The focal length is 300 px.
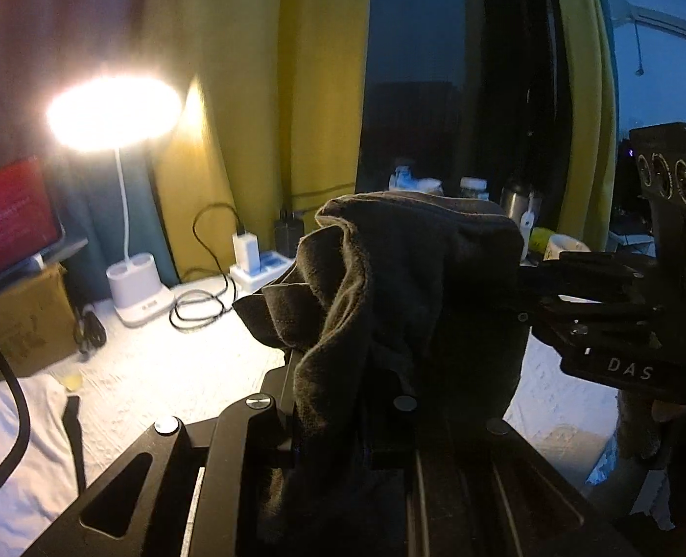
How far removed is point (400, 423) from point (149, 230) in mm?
495

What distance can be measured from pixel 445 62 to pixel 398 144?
14.37 inches

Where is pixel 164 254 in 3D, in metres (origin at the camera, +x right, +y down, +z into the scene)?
(-0.313, -0.040, 0.460)

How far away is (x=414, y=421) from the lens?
0.07m

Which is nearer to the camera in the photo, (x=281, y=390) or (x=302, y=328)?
(x=281, y=390)

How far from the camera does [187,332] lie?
1.276 ft

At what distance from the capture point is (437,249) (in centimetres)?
13.5

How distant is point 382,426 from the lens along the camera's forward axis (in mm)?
73

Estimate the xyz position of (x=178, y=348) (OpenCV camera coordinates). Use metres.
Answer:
(-0.223, 0.098, 0.358)

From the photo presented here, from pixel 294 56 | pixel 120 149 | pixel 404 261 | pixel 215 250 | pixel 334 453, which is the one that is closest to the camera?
pixel 334 453

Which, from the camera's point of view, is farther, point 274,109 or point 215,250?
point 215,250

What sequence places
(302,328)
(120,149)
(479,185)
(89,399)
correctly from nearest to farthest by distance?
(302,328) → (89,399) → (120,149) → (479,185)

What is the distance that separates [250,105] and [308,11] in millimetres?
191

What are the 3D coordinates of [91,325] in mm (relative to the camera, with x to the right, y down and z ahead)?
(-386, 77, 338)

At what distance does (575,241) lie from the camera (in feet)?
1.58

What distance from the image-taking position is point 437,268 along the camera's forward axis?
13.3cm

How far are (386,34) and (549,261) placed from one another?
2.663ft

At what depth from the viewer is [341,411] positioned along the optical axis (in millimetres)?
76

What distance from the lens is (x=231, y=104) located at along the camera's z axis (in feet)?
1.23

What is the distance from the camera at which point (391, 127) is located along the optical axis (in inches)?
28.58

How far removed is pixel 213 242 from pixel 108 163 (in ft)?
0.76

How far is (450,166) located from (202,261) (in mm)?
780

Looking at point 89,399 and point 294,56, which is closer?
point 89,399
